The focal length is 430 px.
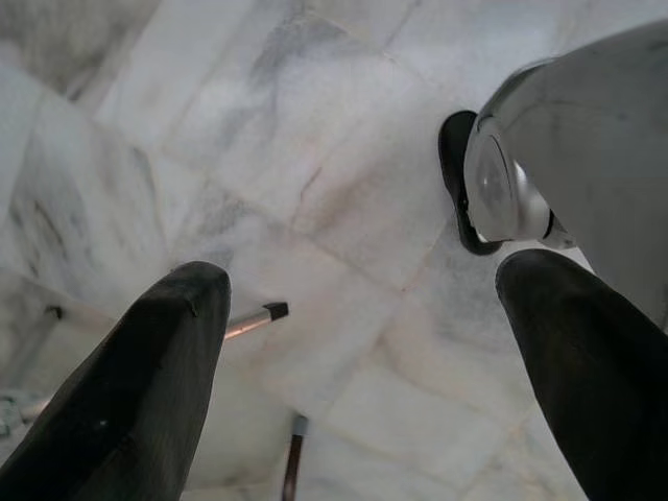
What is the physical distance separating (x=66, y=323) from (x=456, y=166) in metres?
0.73

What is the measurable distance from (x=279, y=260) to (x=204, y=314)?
0.58 m

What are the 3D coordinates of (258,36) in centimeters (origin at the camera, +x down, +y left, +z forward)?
(-30.0, 11.4, 59.1)

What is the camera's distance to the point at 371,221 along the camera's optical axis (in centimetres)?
62.1

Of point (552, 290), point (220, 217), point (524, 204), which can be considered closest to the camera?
point (552, 290)

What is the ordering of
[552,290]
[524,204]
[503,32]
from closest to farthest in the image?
[552,290], [524,204], [503,32]

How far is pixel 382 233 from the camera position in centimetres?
62.2

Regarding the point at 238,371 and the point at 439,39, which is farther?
the point at 238,371

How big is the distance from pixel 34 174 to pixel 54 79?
16.3 cm

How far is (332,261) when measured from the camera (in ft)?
2.11

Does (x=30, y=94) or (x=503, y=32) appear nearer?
(x=503, y=32)

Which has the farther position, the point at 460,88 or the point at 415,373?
the point at 415,373

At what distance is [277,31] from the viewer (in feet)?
1.92

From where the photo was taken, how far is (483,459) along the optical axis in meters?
0.68

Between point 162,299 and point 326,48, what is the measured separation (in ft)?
1.90

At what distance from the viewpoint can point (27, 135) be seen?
0.69 meters

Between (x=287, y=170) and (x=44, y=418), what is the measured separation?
0.59 metres

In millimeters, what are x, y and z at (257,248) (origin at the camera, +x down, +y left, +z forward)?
(-2, 128, 660)

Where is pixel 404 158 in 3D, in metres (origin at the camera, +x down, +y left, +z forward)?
(-0.128, -0.091, 0.592)

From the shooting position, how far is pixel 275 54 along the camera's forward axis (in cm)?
59.2

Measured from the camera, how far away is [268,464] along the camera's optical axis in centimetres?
74.7

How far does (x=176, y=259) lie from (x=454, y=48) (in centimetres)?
52.0

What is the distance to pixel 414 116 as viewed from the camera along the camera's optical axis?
0.58 m
